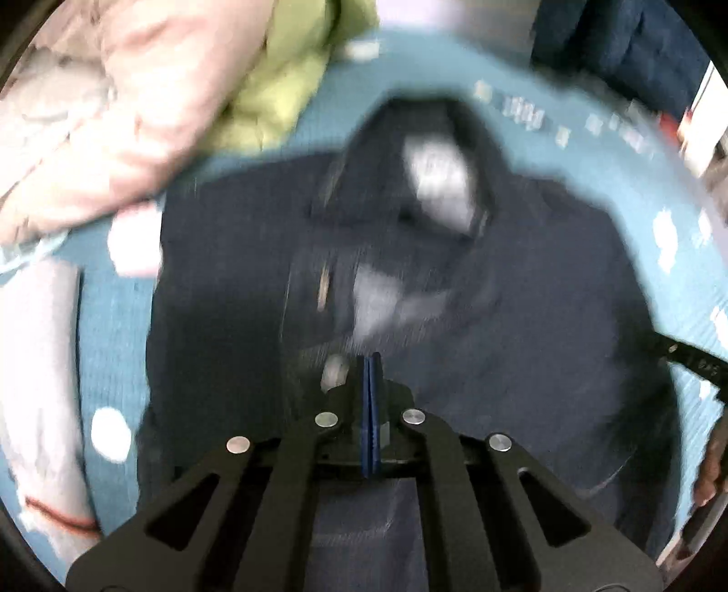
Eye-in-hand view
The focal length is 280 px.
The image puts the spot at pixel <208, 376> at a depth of 0.13 meters.
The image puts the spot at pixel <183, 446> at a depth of 0.11 meters.
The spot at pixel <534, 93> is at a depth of 0.34 meters.
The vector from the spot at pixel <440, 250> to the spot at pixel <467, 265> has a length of 0.02 meters.
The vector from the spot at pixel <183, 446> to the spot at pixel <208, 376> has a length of 0.05 meters.
